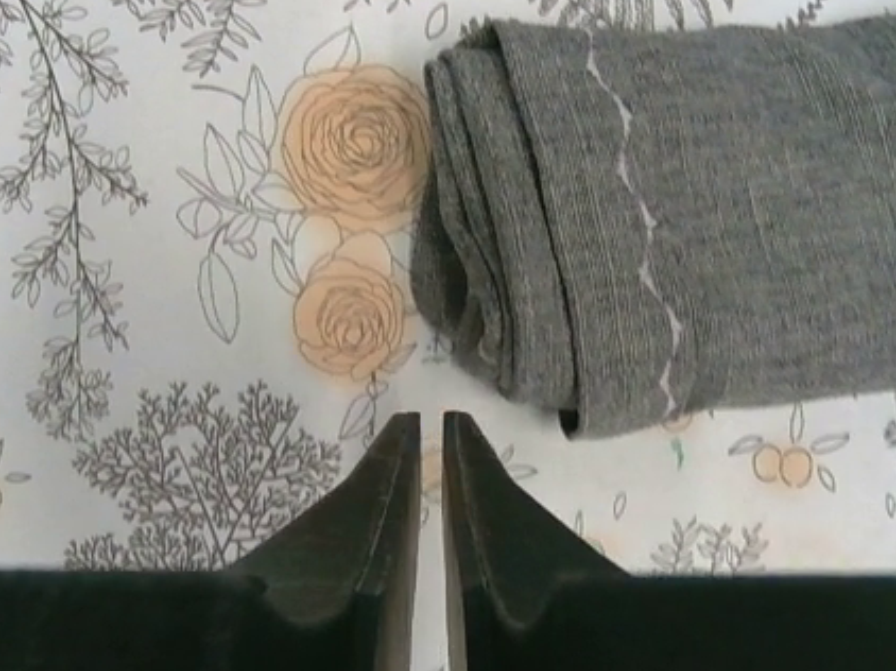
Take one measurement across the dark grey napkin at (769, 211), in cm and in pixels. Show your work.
True size ~ 8.7 cm
Edge pixels: (756, 29), (784, 399)
Size in pixels = sqrt((784 - 756)**2 + (399 - 29)**2) = 371 px
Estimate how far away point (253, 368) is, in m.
0.192
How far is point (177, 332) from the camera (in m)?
0.190
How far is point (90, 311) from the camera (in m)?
0.188
